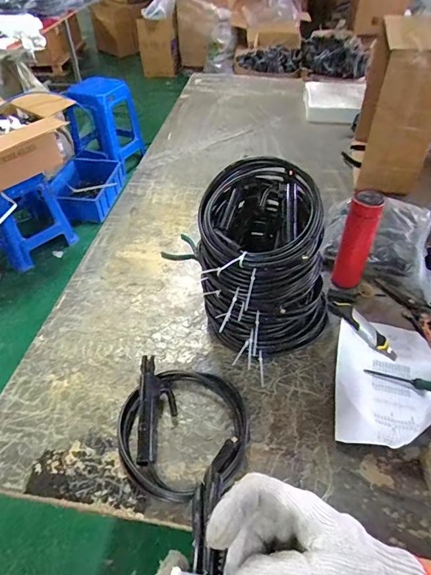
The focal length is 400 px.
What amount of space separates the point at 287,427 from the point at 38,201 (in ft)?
6.199

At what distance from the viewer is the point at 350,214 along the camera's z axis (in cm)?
83.5

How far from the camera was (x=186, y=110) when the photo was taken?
176.8cm

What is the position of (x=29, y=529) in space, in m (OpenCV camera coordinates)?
(-0.594, 0.773, 1.261)

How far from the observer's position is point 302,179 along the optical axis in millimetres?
728

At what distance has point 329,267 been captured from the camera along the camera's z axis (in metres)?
0.976

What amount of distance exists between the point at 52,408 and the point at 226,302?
377 mm

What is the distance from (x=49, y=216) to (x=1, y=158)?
424 mm

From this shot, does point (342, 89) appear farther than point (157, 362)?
Yes

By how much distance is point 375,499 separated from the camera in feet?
2.030

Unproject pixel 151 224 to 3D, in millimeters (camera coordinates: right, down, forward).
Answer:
(-179, -177, 1113)

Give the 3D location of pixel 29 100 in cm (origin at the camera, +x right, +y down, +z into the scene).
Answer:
(-95.4, -96.1, 203.2)

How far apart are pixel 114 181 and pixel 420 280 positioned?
2.153 metres

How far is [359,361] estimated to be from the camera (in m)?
0.794

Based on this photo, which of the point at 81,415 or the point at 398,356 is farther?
the point at 398,356

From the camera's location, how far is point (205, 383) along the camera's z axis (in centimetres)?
75.3

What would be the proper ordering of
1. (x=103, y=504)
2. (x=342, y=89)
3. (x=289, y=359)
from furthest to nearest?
(x=342, y=89), (x=289, y=359), (x=103, y=504)

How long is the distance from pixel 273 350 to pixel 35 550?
1.065m

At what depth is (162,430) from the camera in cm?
70.1

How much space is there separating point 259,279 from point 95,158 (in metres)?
2.279

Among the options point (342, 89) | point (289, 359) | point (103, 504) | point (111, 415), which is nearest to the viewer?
point (103, 504)

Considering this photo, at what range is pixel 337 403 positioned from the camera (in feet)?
2.403

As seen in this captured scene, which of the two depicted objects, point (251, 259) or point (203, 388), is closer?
point (251, 259)
